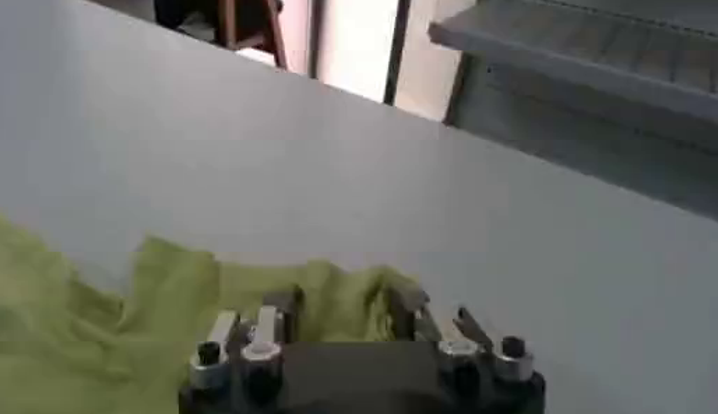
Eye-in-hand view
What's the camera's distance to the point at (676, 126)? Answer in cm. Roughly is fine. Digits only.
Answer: 107
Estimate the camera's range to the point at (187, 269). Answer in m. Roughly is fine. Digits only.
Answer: 0.21
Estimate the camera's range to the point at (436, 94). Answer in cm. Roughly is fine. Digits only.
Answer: 141
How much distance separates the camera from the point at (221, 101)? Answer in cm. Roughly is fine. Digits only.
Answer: 34
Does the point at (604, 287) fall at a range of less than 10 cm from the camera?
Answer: No.
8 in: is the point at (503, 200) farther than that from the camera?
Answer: Yes.
